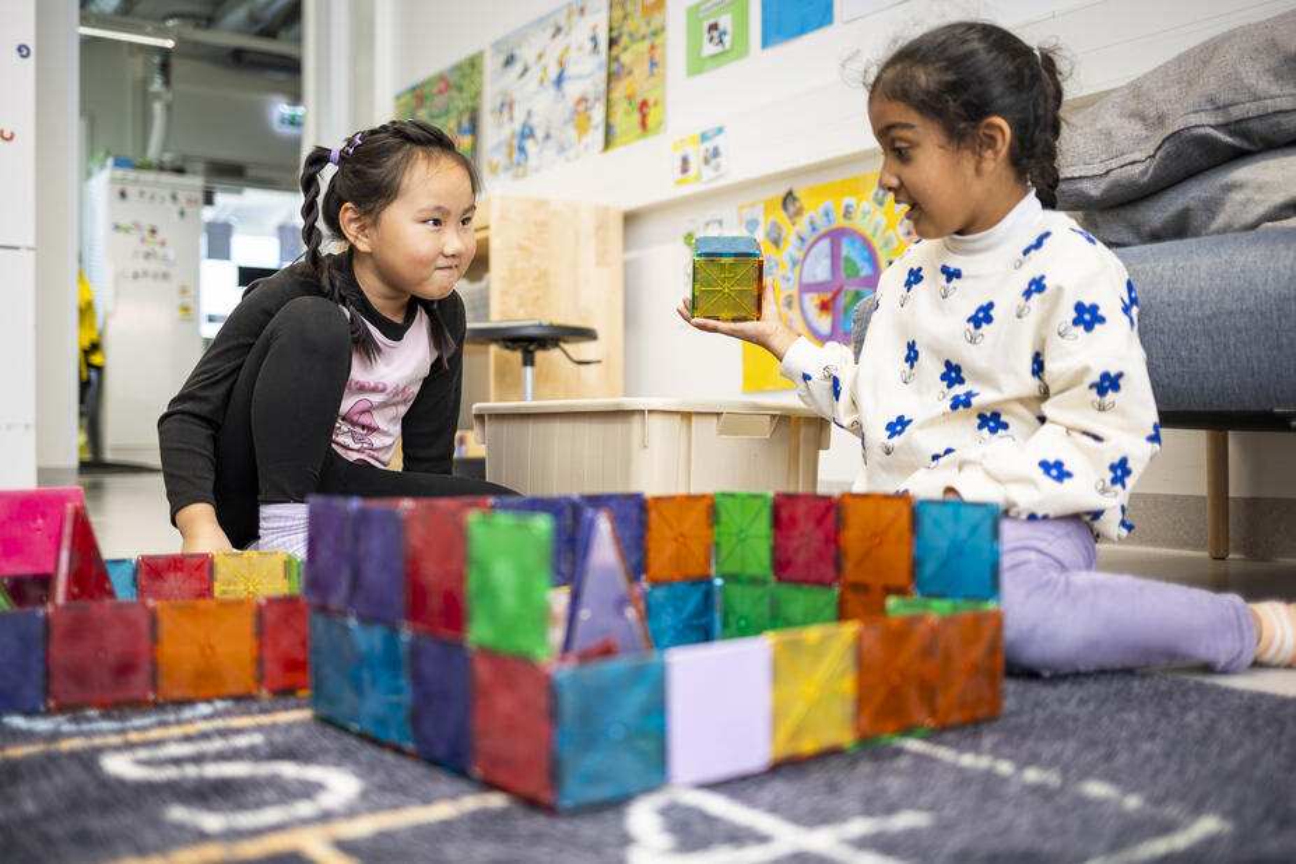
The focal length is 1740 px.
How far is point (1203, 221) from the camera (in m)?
1.895
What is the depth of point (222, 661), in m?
1.384
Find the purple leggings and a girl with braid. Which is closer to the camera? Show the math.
Purple leggings: pixel (1106, 610), depth ≈ 150.6 cm
Girl with braid: pixel (334, 355), depth ≈ 191.6 cm
Comparison: 150.6 < 191.6
Closer to the camera: purple leggings
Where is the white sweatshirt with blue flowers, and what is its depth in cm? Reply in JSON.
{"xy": [998, 375], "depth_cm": 168.1}
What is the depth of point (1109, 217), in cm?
200.0
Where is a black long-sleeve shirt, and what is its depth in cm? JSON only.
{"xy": [234, 348], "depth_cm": 201.2}
